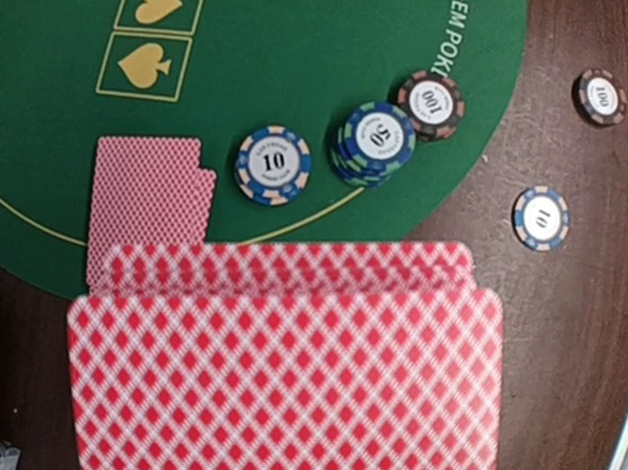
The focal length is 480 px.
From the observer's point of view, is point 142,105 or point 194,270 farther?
point 142,105

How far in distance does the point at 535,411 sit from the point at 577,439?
0.044 m

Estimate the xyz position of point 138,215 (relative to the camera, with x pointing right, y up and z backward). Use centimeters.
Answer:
(-9.9, 1.1, -26.1)

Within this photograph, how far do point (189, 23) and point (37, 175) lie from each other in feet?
0.450

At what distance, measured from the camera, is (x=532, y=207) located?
27.9cm

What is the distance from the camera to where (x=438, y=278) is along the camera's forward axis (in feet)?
0.252

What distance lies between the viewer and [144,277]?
7.4 centimetres

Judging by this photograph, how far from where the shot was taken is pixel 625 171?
0.285 m

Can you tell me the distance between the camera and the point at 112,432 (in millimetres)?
60

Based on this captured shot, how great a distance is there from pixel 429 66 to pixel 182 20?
0.516 feet

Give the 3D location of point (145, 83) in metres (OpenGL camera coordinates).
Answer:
(-0.103, 0.093, -0.274)

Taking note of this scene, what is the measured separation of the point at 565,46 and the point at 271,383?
0.326m

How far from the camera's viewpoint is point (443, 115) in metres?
0.269

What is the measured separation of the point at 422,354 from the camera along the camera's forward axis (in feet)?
0.210

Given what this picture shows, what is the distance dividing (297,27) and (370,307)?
0.256 meters

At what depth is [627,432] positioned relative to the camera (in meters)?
0.278

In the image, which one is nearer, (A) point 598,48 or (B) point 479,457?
(B) point 479,457

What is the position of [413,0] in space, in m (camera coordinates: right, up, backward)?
(0.066, 0.150, -0.282)

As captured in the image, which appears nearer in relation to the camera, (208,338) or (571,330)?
(208,338)

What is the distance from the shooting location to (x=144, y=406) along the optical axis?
6.1 cm
